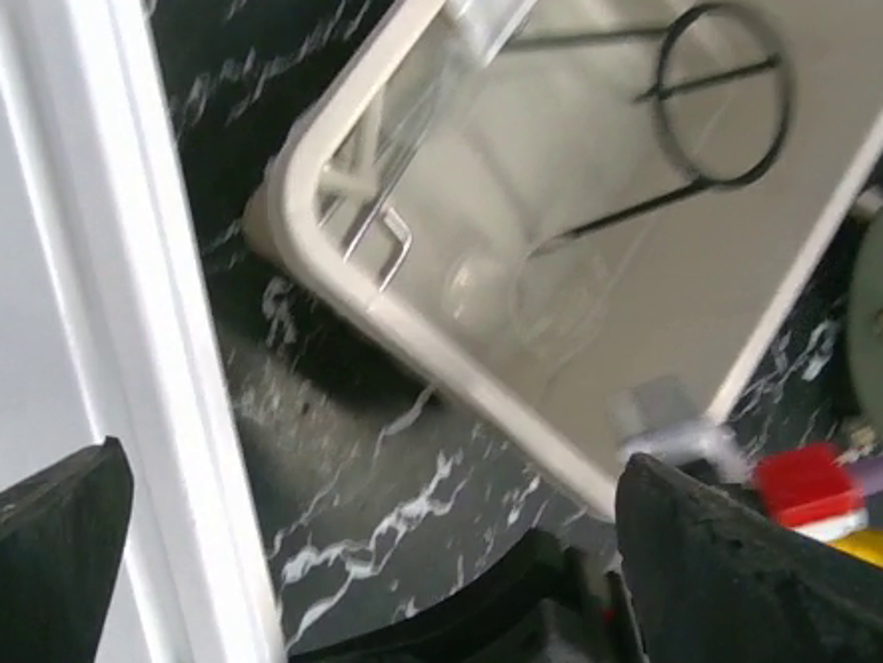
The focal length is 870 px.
Is the white tub at pixel (x=848, y=136) still farther away than 60 cm along the line the tool tip is pointing? (Y/N)
N
How far should you strafe to line up with the white tub at pixel (x=848, y=136)? A rough figure will do.
22 cm right
